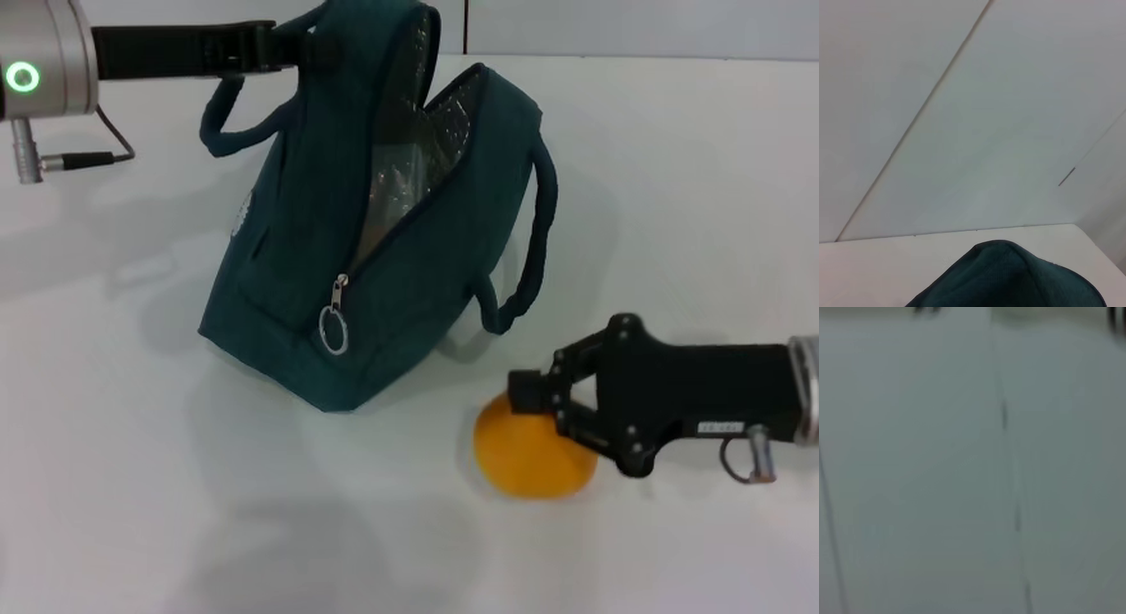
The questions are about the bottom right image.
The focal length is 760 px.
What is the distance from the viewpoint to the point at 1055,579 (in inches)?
61.78

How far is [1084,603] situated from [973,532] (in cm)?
27.6

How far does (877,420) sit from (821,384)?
0.431 ft

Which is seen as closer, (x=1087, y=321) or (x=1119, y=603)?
(x=1087, y=321)

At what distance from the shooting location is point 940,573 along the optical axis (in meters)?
1.59

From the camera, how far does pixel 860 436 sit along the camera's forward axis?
61.56 inches

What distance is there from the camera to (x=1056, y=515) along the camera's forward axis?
154.8 cm

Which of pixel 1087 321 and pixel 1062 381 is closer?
pixel 1087 321

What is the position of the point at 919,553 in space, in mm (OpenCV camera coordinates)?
(-111, 195, 1589)

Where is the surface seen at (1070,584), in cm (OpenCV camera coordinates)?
(20.4, 25.9, 156.8)

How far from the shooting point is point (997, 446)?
1.54 meters

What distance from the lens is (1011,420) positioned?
152.9 cm

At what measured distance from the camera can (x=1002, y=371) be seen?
151.5 centimetres

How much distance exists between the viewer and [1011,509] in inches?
61.29

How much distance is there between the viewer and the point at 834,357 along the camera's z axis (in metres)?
1.54

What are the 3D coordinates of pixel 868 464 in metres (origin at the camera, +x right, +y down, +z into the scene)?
(-0.214, 0.008, 1.570)

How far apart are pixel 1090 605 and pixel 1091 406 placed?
41.7 cm

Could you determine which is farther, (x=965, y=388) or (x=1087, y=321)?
(x=965, y=388)

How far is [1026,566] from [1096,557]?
0.482ft

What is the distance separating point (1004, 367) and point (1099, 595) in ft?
1.68

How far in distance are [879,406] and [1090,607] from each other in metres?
0.60
